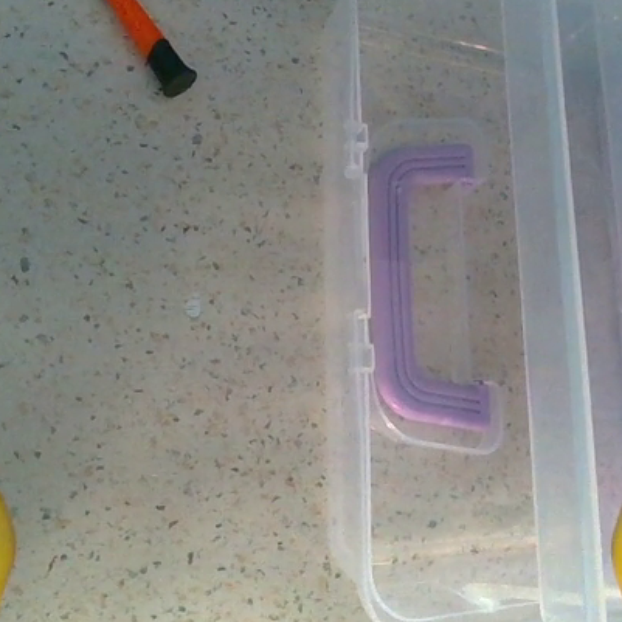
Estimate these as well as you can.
> If someone wants to set a spoon beside the purple carrying handle at (411, 391) on the side opposite the gripper, which side, left or right, in the camera's view should they use?
a: right
b: left
a
> Copying the photo's arrangement of the screwdriver at (152, 41) and the purple carrying handle at (411, 391) onto a shelf, which side would the screwdriver at (152, 41) occupy, right or left?
a: right
b: left
b
> In a left-right mirrored copy of this photo, which side shows the screwdriver at (152, 41), right or left?
a: right
b: left
a
